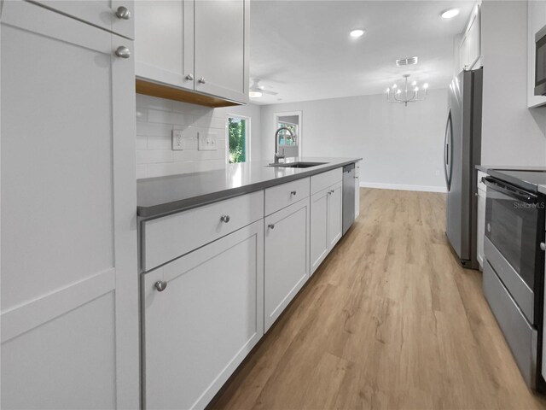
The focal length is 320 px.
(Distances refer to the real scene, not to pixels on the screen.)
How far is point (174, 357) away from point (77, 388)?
296mm

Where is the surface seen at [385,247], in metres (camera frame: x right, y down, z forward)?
(1.17, 0.44, 3.30)

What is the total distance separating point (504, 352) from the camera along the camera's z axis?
1580 mm

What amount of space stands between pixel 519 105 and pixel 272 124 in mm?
7542

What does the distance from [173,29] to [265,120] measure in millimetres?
8585

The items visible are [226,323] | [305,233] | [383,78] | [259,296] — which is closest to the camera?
[226,323]

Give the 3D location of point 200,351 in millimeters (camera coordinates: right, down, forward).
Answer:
(-242, 492, 1067)

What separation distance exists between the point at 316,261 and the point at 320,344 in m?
0.78

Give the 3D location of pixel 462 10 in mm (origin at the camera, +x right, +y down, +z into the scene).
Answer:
(1955, -1999, 3270)

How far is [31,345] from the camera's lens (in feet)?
1.96

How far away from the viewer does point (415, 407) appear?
1248mm

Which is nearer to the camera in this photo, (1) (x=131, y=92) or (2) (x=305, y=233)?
(1) (x=131, y=92)

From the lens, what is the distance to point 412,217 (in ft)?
15.5

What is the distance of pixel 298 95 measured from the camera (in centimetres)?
805

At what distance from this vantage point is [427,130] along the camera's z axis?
7.44 metres

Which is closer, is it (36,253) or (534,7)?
(36,253)

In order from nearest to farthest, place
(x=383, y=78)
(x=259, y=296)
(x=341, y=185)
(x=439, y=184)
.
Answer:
(x=259, y=296), (x=341, y=185), (x=383, y=78), (x=439, y=184)

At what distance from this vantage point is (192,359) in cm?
103

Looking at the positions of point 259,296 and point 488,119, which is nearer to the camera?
point 259,296

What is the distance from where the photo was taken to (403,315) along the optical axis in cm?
195

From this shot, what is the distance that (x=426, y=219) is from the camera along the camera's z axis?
4.57 m

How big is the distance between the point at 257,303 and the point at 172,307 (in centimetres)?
57

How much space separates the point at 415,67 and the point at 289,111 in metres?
4.30
